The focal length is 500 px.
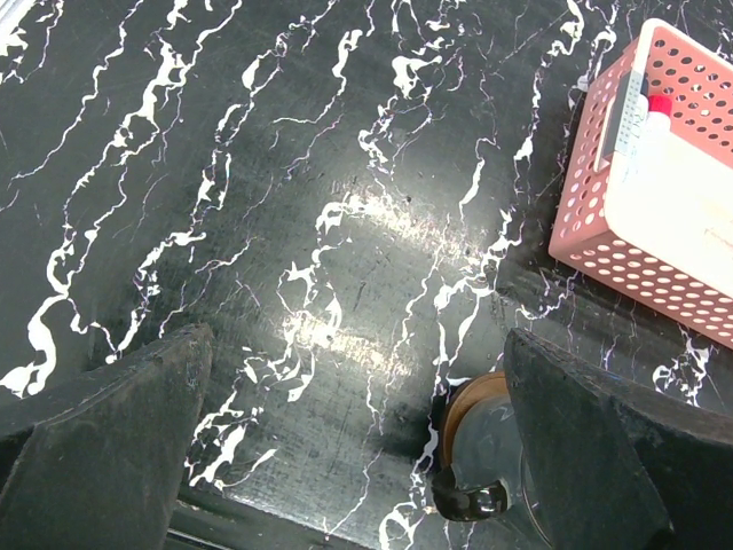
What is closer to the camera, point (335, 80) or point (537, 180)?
point (335, 80)

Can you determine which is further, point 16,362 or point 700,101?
point 700,101

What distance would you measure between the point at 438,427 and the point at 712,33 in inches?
21.87

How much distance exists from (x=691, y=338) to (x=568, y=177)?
0.624ft

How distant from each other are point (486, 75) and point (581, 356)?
0.858 feet

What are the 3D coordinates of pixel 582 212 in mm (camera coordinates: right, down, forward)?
(168, -48, 384)

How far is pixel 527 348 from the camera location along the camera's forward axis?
0.130 meters

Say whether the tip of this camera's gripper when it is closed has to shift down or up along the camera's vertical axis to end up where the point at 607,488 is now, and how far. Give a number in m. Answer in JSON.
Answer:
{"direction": "down", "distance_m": 0.019}

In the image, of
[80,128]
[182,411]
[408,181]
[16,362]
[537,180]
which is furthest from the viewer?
[537,180]

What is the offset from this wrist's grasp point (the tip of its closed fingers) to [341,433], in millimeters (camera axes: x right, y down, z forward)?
(-14, 90, 190)

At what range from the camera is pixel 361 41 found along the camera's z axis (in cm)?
41.5

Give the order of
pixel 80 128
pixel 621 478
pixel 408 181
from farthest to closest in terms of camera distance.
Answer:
1. pixel 408 181
2. pixel 80 128
3. pixel 621 478

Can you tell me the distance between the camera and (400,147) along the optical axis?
0.404 m

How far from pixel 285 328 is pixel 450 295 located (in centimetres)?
13.1

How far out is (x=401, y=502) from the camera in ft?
1.118

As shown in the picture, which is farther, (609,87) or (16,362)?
(609,87)

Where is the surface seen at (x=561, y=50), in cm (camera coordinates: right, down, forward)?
(19.1, -21.9, 48.4)

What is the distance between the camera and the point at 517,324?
0.400 meters

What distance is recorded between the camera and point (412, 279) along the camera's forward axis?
1.250 feet

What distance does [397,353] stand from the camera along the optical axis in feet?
1.194

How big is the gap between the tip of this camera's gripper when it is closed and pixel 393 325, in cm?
22.1

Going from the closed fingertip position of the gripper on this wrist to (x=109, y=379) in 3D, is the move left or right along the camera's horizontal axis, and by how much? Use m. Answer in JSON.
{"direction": "left", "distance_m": 0.048}

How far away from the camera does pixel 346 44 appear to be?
0.411m

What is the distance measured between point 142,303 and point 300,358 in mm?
110

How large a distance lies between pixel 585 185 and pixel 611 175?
0.125 ft

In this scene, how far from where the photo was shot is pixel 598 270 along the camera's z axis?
41.1 cm

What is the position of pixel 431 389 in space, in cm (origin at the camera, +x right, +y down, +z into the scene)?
(4.8, 8.4, 36.5)
